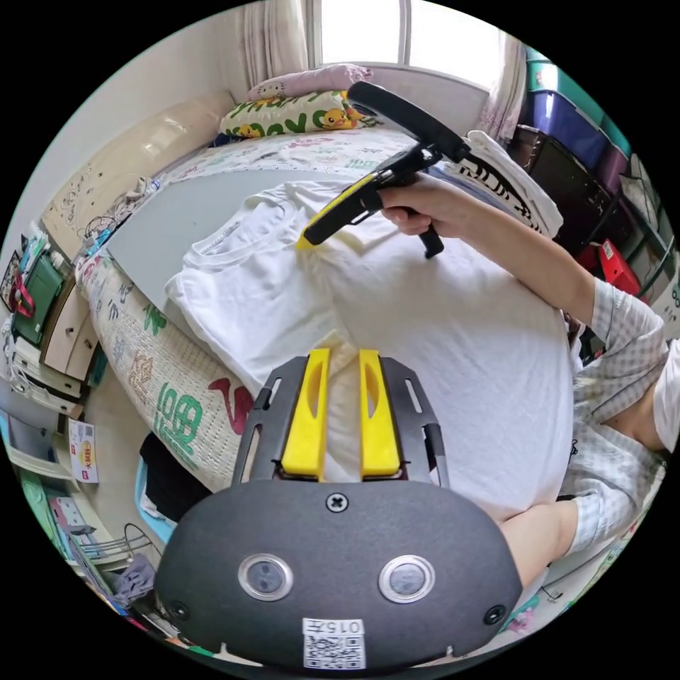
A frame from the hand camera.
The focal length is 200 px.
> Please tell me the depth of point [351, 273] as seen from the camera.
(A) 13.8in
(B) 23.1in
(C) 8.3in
A
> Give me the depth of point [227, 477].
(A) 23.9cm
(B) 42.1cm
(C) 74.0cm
A
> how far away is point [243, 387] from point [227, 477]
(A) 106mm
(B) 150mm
B
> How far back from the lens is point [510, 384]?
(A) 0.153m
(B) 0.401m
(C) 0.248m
C
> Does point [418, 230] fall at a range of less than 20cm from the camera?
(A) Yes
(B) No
B
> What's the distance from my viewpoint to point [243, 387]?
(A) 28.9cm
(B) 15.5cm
A
